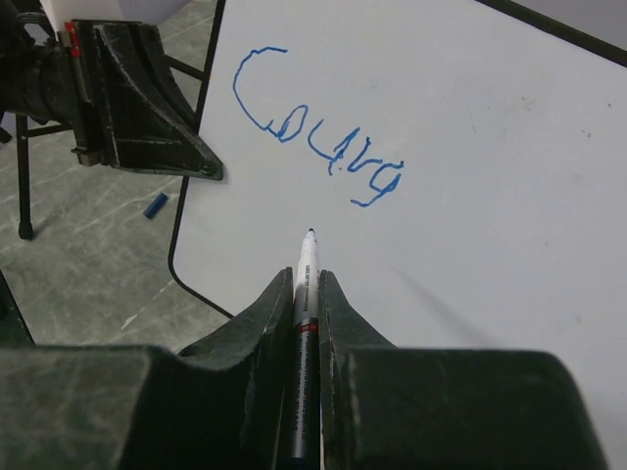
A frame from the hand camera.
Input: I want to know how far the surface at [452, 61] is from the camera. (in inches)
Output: Roughly 8.5 in from the viewpoint.
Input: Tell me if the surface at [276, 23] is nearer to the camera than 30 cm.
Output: Yes.
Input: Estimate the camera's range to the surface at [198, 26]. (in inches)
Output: 29.5 in.
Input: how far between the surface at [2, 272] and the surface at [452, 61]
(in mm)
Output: My estimate is 678 mm.
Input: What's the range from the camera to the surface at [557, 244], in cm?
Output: It's roughly 23.4 cm from the lens.
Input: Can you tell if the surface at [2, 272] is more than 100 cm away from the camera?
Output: No.
